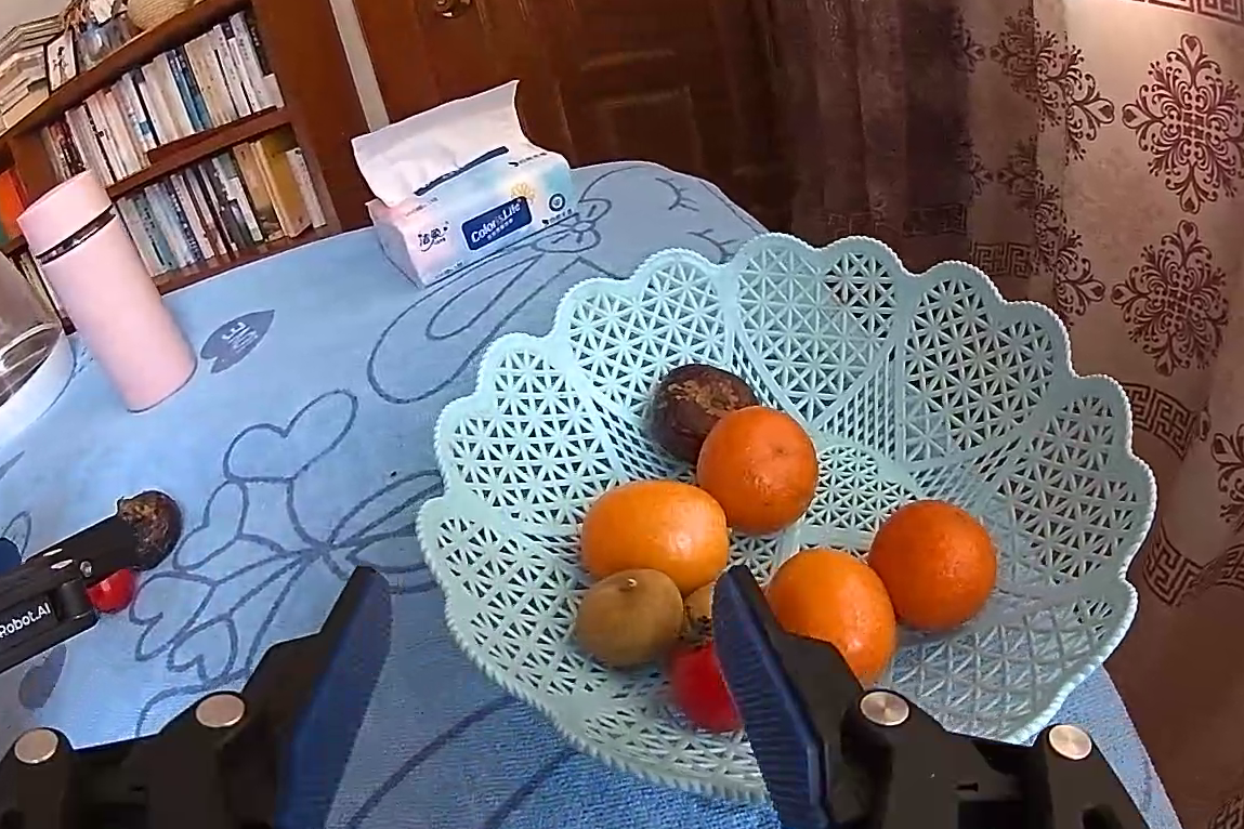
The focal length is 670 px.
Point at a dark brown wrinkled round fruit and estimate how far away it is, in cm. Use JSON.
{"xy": [694, 394], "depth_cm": 23.1}
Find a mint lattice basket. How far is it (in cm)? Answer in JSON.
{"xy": [922, 384], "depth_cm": 22.0}
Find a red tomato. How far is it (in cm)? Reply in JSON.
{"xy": [694, 673], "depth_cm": 14.3}
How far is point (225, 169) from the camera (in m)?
1.177
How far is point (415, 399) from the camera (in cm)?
31.8
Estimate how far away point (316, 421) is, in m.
0.323
